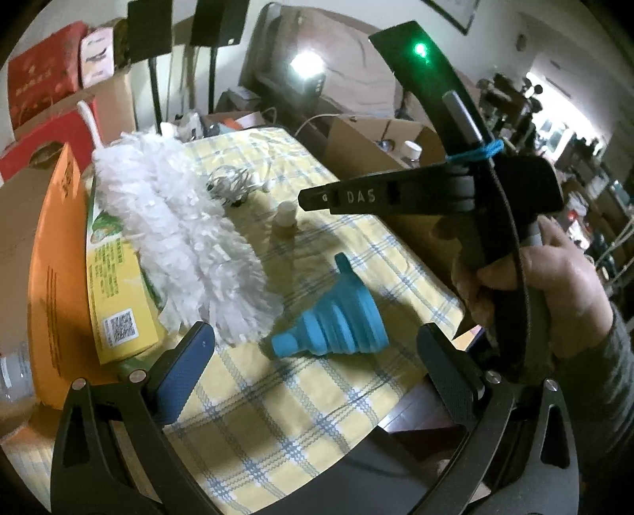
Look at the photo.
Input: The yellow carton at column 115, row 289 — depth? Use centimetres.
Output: The camera is 11 centimetres from the yellow carton at column 115, row 289.
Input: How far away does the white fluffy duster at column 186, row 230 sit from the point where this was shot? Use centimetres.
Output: 15 centimetres or so.
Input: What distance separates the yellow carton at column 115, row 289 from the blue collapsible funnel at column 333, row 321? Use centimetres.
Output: The distance is about 14 centimetres.
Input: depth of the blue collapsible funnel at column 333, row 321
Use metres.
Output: Close to 0.15 metres.
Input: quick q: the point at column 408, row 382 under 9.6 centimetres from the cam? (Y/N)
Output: N
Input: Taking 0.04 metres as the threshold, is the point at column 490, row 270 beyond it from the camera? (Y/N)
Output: Y
